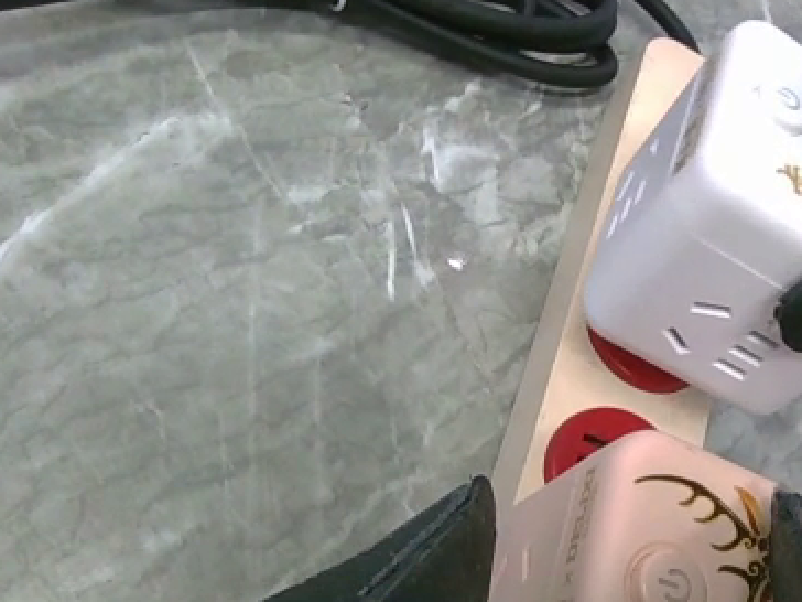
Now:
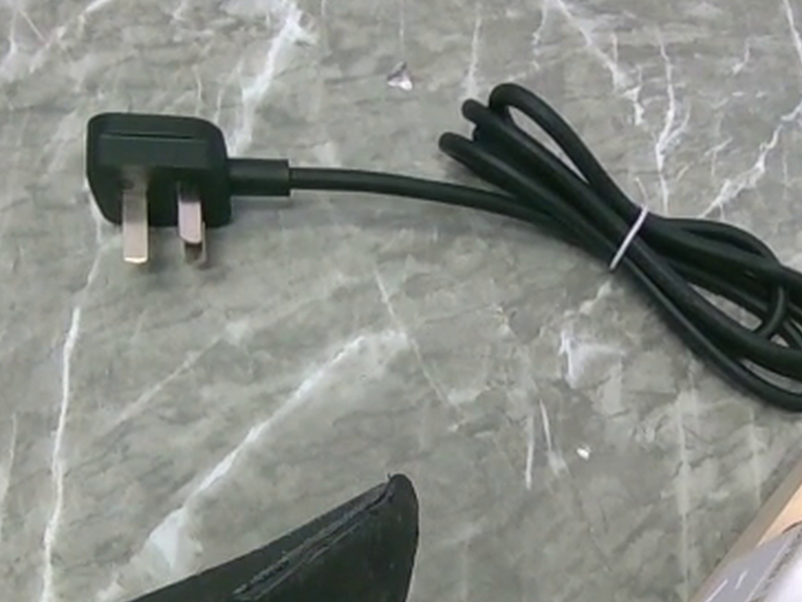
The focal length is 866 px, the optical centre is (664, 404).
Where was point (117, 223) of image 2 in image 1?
out of view
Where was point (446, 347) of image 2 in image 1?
[282, 137]
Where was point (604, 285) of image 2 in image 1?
[473, 82]
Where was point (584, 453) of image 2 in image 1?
[457, 263]
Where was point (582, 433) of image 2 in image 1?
[453, 241]
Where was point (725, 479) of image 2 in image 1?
hidden
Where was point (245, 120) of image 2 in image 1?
out of view
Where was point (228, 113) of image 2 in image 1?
out of view
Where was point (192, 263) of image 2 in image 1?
out of view
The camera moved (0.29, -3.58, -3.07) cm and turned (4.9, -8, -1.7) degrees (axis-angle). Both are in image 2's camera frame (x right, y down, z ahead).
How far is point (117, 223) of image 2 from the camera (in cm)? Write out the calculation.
Match in image 1: out of view, so can't triangulate
Estimated depth: about 25.7 cm
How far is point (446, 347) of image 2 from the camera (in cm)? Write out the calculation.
Match in image 1: (282, 137)
Lens distortion: small
With the camera's turn undone = (282, 137) rotated by (-4.9, 8, 1.7) degrees = (432, 218)
Parallax in y = 218 - 347 = -129 px
Pixels from centre = 218 - 404 = -186 px
Depth = (focal length * move down - pixels from centre * move ahead) / parallax = (866 * (-3.58) - (-186) * (-3.07)) / (-129) = (-3100.28 - 571.02) / (-129) = -3671.3 / (-129) = 28.5 cm
